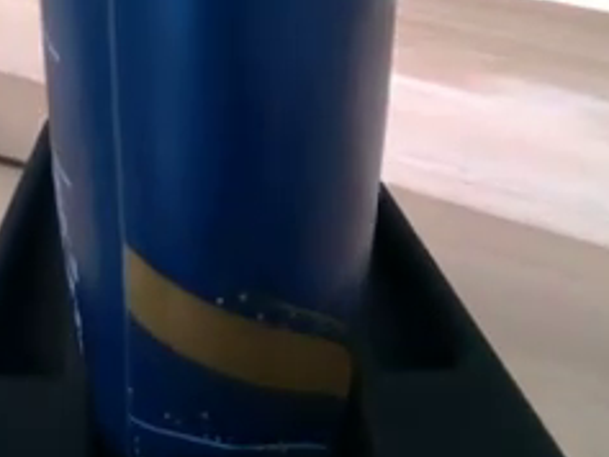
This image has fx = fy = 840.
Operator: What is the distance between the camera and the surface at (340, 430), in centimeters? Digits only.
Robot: 8.3
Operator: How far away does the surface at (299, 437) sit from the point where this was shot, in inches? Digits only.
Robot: 3.2
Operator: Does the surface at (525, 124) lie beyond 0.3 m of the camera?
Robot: yes
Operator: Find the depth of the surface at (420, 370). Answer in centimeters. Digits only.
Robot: 8.4
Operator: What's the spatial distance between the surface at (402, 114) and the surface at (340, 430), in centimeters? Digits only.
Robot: 49.5
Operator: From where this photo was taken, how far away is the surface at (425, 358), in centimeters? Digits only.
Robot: 9.0
